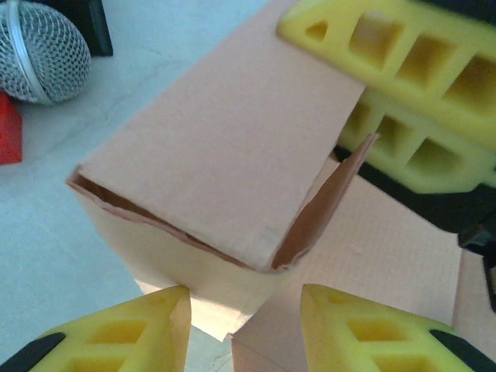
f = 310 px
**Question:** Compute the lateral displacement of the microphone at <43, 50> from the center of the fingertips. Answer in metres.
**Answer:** Probably 0.098 metres to the left.

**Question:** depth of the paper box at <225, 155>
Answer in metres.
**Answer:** It's about 0.060 metres away.

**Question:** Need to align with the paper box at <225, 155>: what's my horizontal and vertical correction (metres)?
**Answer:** About 0.004 metres to the left and 0.052 metres up.

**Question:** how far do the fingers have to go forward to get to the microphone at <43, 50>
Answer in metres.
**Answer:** Roughly 0.093 metres ahead of the tips.

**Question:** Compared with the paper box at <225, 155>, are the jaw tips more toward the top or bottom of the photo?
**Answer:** The jaw tips are nearer the bottom of the photo than the paper box at <225, 155>.

